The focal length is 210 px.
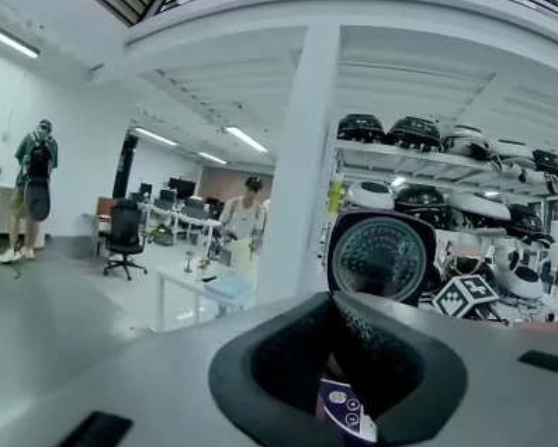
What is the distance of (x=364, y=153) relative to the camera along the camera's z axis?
45.44 inches

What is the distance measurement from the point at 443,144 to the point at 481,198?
16.40 inches

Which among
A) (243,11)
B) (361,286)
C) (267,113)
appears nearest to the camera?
(361,286)

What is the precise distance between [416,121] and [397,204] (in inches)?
19.44

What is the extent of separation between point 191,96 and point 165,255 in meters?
3.268

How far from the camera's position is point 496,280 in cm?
96.0

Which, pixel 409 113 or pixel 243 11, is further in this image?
pixel 409 113

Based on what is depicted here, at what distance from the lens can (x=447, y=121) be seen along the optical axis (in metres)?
1.998

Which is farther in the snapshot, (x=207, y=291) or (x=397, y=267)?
(x=207, y=291)

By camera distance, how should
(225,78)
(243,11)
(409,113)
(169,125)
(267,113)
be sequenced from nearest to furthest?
(243,11), (409,113), (225,78), (267,113), (169,125)

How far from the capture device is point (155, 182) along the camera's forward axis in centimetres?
582.6

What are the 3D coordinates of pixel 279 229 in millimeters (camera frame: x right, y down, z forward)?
(-1, 33, 1103)

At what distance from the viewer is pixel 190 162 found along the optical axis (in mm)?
6282

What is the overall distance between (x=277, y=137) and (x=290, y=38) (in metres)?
2.900

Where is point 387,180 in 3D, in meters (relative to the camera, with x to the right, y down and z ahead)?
(0.881, -0.341, 1.561)

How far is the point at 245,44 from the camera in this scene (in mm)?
1377

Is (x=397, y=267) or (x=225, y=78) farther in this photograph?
(x=225, y=78)

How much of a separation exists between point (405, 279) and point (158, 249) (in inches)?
212.14

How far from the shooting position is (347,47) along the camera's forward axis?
3.689 ft

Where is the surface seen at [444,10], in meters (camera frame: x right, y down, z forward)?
(0.997, -1.365, 0.670)

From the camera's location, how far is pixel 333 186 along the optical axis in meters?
1.152

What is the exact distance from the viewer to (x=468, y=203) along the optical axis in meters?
0.878

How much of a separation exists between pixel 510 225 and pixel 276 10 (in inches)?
85.06
